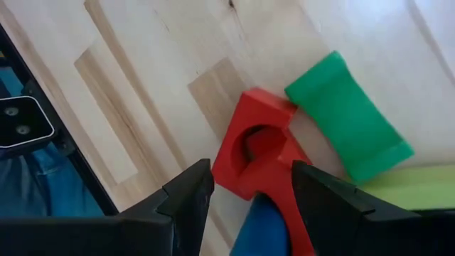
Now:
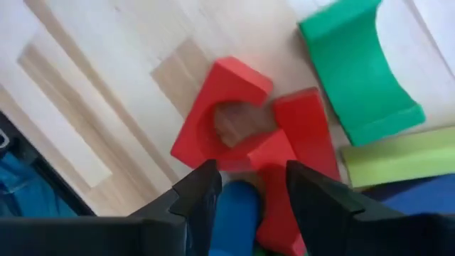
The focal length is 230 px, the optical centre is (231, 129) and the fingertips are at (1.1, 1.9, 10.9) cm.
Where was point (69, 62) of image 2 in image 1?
[117, 68]
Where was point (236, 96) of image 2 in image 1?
[266, 122]
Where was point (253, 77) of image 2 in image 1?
[281, 102]
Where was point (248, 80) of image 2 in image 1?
[275, 106]
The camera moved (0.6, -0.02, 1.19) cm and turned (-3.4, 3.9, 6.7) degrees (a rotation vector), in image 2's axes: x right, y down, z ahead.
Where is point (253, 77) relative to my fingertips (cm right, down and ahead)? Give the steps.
Same point in image 1: (281, 102)
Lens distortion: small
With the camera's turn undone = (281, 102) rotated by (3.4, -3.9, -6.7) degrees = (261, 84)
Parallax in x = 261 − 253 = 8 px, too small to triangulate
Depth by eye ≈ 11.5 cm
Right of the camera = (x − centre x) × depth ÷ focal length = (253 − 231) × 11.5 ÷ 230 = 1.1 cm
Down from the camera = (y − centre y) × depth ÷ focal length = (77 − 129) × 11.5 ÷ 230 = -2.6 cm
Offset = (right, down, depth) − fingertips = (1.1, -2.6, 11.5) − (1.1, 1.9, 10.9) = (0.0, -4.5, 0.6) cm
Between the fingers? no
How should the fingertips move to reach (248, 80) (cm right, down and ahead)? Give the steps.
Same point in image 1: (275, 106)
Lens distortion: small
With the camera's turn undone = (275, 106) rotated by (3.4, -3.9, -6.7) degrees = (256, 88)
Parallax in x = 256 − 248 = 8 px, too small to triangulate
Depth by eye ≈ 10.6 cm
Right of the camera = (x − centre x) × depth ÷ focal length = (248 − 231) × 10.6 ÷ 230 = 0.8 cm
Down from the camera = (y − centre y) × depth ÷ focal length = (80 − 129) × 10.6 ÷ 230 = -2.3 cm
Offset = (right, down, depth) − fingertips = (0.8, -2.3, 10.6) − (1.1, 1.9, 10.9) = (-0.3, -4.2, -0.3) cm
Between the fingers? no
